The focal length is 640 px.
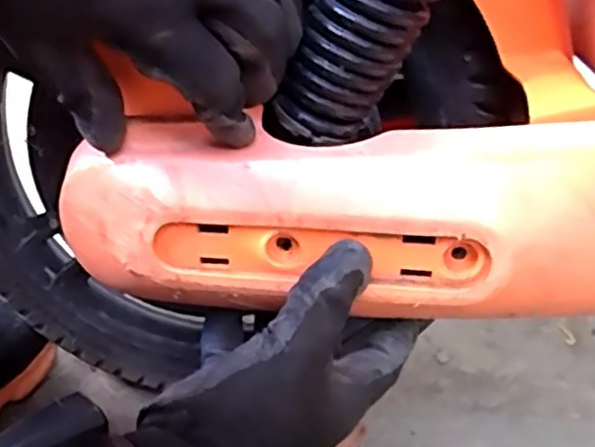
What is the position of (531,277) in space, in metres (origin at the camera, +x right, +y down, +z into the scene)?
(0.103, 0.024, 0.293)

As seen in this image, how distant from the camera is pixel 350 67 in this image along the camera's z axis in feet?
0.918

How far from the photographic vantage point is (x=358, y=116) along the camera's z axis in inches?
11.76

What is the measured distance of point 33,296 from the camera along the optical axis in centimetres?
46.1

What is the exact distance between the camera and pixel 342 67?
0.920 ft

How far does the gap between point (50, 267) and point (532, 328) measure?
0.422 metres

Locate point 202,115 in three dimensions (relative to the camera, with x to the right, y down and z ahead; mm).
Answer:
(-40, -45, 268)

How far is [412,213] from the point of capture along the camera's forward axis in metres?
0.287

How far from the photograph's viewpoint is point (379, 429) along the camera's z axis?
49.9 cm

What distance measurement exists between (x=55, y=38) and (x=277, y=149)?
0.109 m

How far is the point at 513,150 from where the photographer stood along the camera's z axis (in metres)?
0.294

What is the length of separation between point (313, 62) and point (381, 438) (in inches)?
12.47

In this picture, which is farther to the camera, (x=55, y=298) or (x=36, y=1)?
(x=55, y=298)

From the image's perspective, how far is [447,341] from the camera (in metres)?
0.581

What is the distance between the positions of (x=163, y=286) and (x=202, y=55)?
12.1 centimetres

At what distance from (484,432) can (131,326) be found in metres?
0.284

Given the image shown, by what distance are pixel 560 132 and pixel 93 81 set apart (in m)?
0.206

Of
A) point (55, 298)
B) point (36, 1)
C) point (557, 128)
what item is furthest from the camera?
point (55, 298)

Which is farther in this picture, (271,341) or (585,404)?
(585,404)

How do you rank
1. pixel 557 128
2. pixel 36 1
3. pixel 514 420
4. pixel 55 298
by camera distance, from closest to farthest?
pixel 36 1 < pixel 557 128 < pixel 55 298 < pixel 514 420

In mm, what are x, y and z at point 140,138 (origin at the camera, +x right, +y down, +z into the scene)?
(-74, -40, 299)

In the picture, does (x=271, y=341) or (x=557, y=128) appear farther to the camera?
(x=557, y=128)

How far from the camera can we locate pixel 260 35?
258mm
